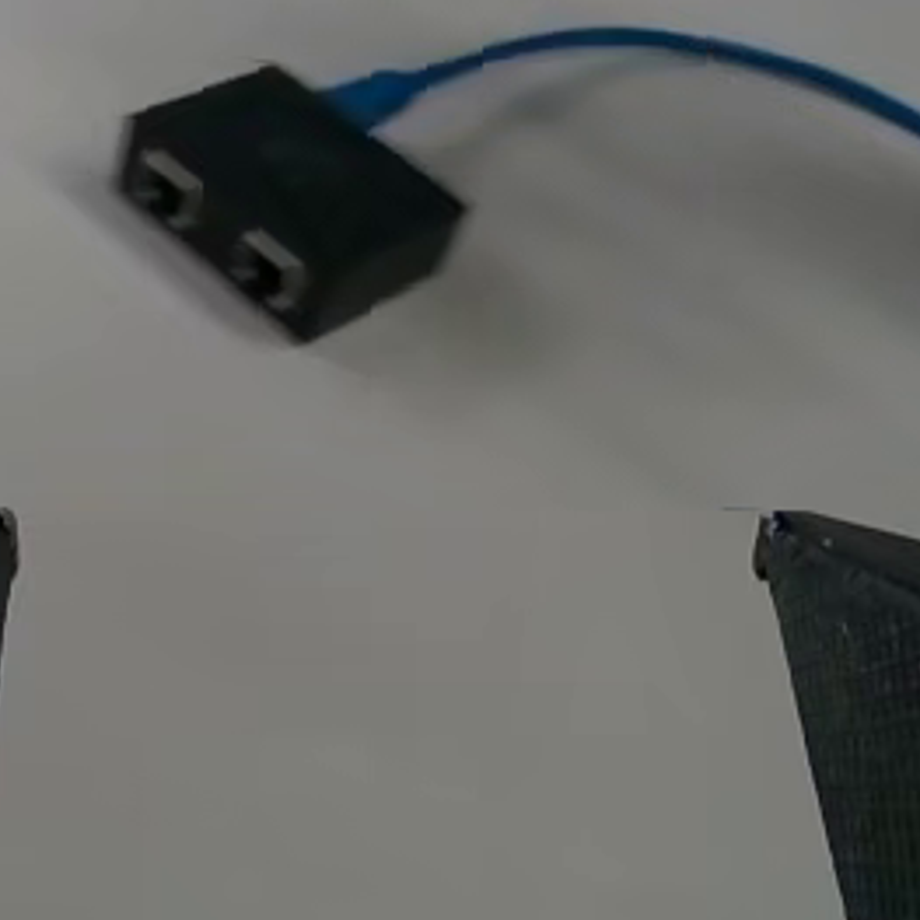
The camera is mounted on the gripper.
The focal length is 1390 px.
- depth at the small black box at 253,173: 26 centimeters.
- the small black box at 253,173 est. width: 6 centimeters.
